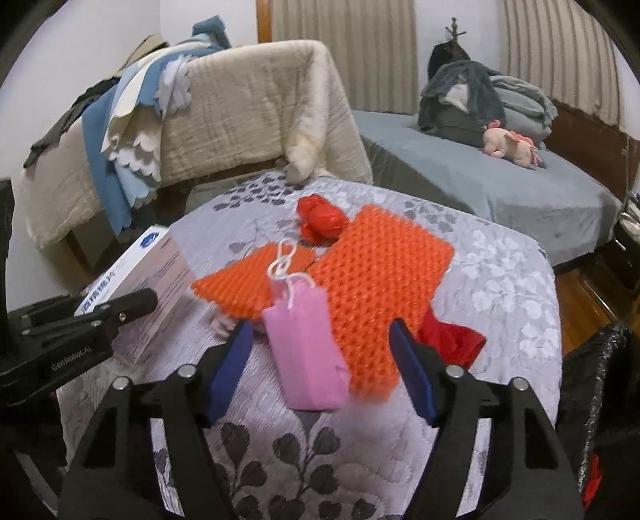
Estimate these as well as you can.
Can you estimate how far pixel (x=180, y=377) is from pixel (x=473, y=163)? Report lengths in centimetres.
93
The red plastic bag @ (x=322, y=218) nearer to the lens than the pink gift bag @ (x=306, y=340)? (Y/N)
N
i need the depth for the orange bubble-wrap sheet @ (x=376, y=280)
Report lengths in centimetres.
18
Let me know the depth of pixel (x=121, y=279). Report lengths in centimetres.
13
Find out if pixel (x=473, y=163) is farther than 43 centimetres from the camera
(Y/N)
Y
